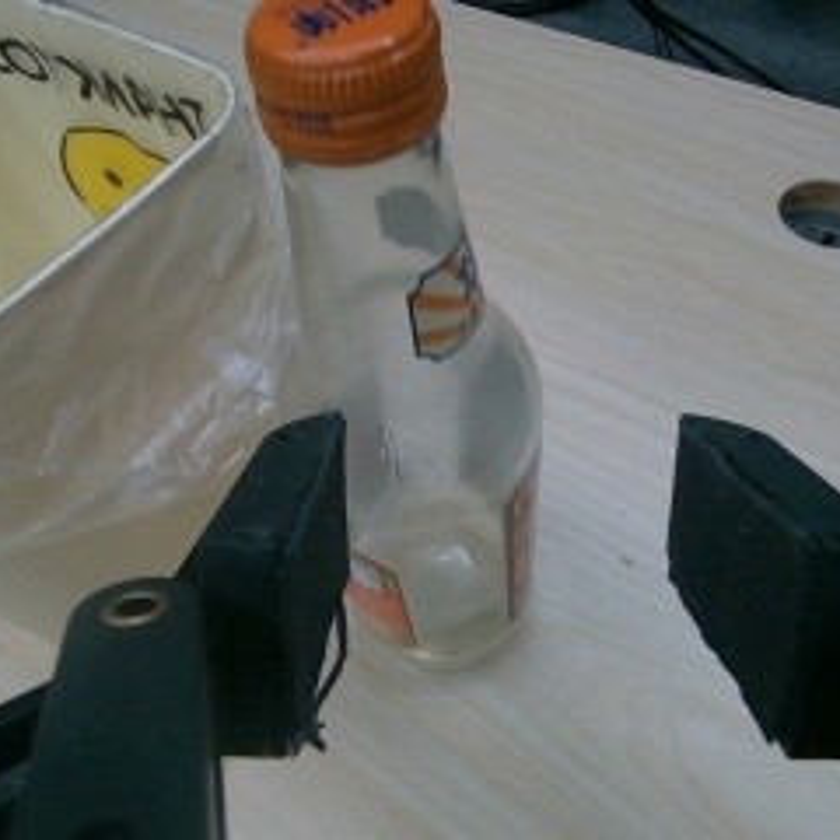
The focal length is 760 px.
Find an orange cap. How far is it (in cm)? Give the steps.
Position in the image: (344, 57)
Edge pixels: (253, 82), (442, 82)
Size in pixels = 442 − 253 = 189 px
Real size ≈ 2.6 cm
Depth = focal length × real size / size in pixels = 760 × 2.6 / 189 = 10.5 cm
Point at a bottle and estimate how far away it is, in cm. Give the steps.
Position in the image: (414, 358)
Edge pixels: (303, 345), (487, 305)
Size in pixels = √((487 − 303)² + (345 − 305)²) = 188 px
Real size ≈ 3.6 cm
Depth = focal length × real size / size in pixels = 760 × 3.6 / 188 = 14.6 cm
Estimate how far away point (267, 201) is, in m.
0.230
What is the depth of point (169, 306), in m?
0.206
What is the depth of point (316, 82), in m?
0.099
